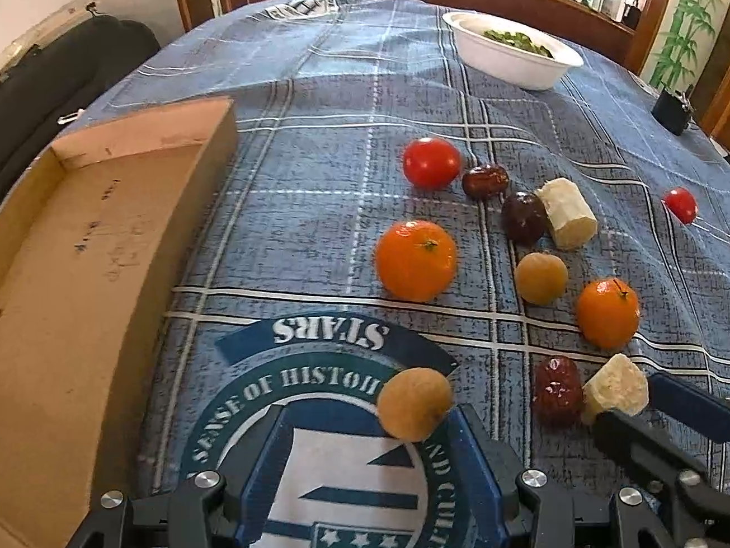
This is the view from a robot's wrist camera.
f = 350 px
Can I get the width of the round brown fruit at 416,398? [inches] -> 1.0 inches
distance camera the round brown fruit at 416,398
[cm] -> 11.7 centimeters
